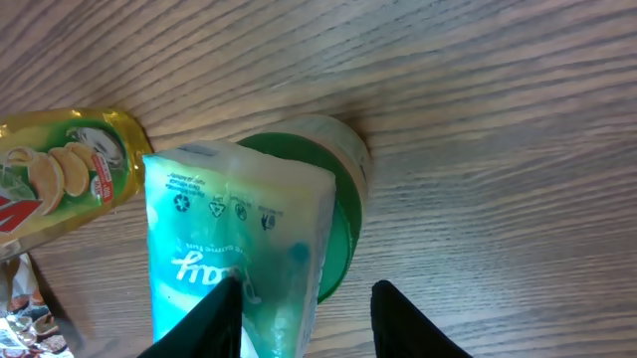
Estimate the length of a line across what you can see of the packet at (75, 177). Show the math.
True size ≈ 6.8 cm
Endpoints: (75, 108), (75, 228)
Size in pixels = 228 − 108 = 120 px
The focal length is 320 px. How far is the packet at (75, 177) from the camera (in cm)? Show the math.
Distance from the camera = focal length × true size ÷ size in pixels = 320 × 6.8 ÷ 120 = 18.1 cm
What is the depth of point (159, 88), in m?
0.200
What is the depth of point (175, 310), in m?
0.097
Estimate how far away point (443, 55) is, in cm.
15.7
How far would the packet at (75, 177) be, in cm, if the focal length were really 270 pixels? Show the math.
Distance from the camera = focal length × true size ÷ size in pixels = 270 × 6.8 ÷ 120 = 15.3 cm
